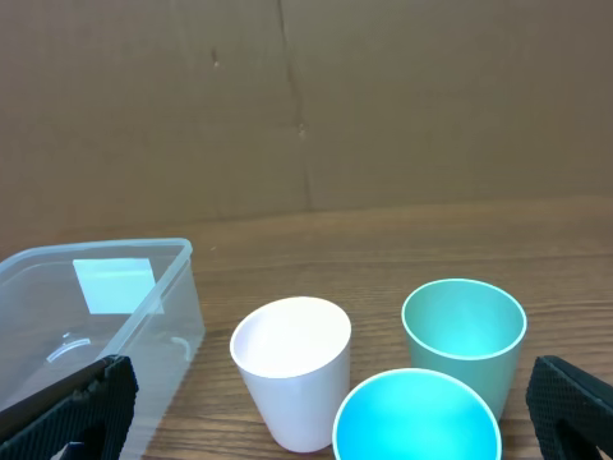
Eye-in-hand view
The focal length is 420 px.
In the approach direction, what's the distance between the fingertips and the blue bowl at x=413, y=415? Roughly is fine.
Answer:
94 mm
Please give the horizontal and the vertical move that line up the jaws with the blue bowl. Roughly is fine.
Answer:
48 mm to the right, 118 mm down
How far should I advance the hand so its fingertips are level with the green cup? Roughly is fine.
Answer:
174 mm
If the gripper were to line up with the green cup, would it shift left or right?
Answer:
right
